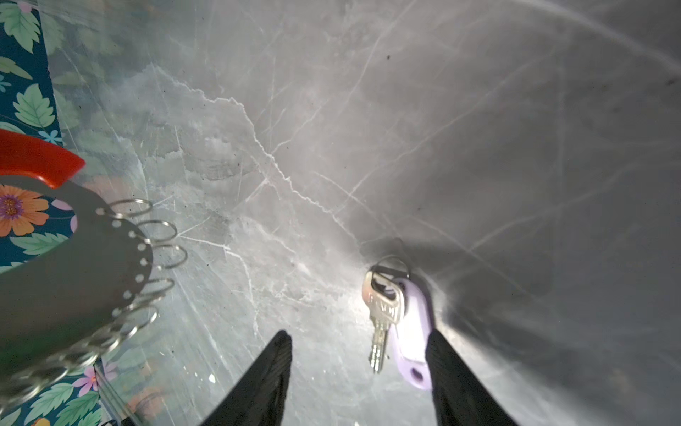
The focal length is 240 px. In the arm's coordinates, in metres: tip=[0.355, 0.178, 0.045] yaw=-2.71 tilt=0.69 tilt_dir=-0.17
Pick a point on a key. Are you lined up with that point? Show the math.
Key: at (381, 293)
Going straight down, the gripper lands at: (383, 312)
Offset right in the image ~ -0.001 m
Offset up in the image ~ 0.008 m
Image right, in the arm's axes = (cos(yaw), sin(yaw)) = (cos(-2.71), sin(-2.71)) = (-0.908, -0.418)
Image up, in the arm's axes = (-sin(yaw), cos(yaw)) = (0.418, -0.908)
Move = offset right * image right + offset up * image up = -0.001 * (-0.908, -0.418) + 0.008 * (0.418, -0.908) = (0.004, -0.007) m
Target = tip + move = (0.355, 0.178) + (0.004, -0.007) = (0.359, 0.171) m
Length of the move = sqrt(0.004**2 + (-0.007)**2) = 0.008 m
Lined up (within 0.02 m)? 0.008 < 0.02, so yes
